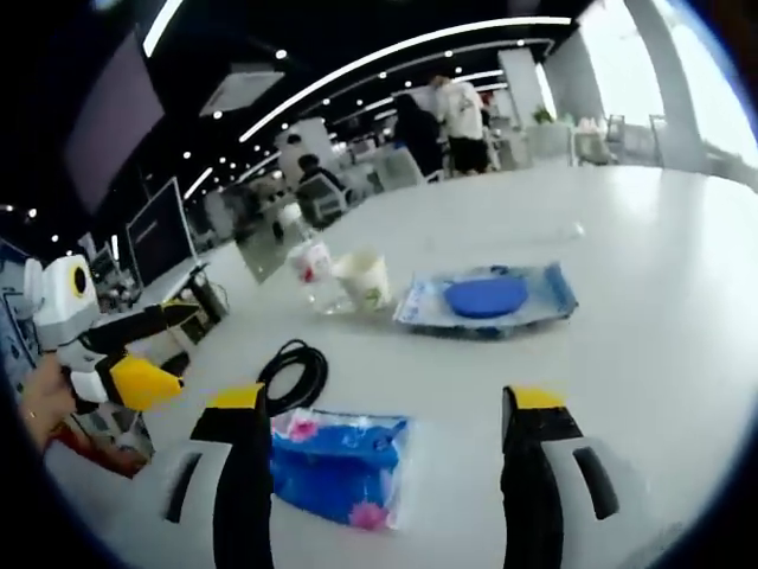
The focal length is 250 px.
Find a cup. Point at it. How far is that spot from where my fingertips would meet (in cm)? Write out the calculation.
Where the fingertips would meet: at (404, 382), depth ≈ 12.8 cm
Cup: at (353, 266), depth ≈ 33.6 cm
Ahead = object depth - fingertip depth = 33.6 - 12.8 = 20.8 cm
Right of the fingertips ≈ -5.2 cm
Down from the fingertips ≈ -7.4 cm
Distance = sqrt(ahead^2 + right^2 + down^2) = sqrt(20.8^2 + (-5.2)^2 + (-7.4)^2) = 22.7 cm
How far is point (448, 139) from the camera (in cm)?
228.2
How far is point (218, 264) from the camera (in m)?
1.605
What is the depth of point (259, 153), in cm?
416.4
